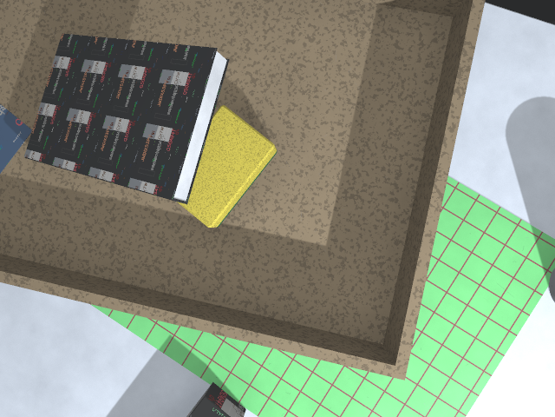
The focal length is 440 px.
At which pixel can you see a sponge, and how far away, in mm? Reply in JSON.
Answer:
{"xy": [227, 167], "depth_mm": 471}

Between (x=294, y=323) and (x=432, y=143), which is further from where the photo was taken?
(x=294, y=323)

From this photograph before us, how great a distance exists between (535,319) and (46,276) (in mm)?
535

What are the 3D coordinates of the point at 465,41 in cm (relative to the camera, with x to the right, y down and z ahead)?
(18.1, -16.1, 42.2)

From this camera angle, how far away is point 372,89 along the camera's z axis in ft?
1.64

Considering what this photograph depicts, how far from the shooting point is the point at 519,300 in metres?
0.48

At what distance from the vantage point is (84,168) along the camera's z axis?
45.9 cm

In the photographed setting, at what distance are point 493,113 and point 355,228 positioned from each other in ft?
0.66

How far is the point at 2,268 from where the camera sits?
1.517 ft

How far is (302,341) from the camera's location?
0.43 meters

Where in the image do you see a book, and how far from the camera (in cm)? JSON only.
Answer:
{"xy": [128, 112], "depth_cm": 44.6}

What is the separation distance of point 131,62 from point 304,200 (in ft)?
0.78

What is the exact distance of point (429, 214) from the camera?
420 millimetres

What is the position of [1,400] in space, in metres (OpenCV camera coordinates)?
(-0.334, 0.232, 0.528)

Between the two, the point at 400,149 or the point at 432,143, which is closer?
the point at 432,143

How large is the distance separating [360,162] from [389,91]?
0.09 m

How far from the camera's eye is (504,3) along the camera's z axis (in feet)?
3.02

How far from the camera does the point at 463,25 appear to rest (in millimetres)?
437

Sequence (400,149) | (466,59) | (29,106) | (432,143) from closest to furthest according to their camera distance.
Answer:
1. (466,59)
2. (432,143)
3. (400,149)
4. (29,106)
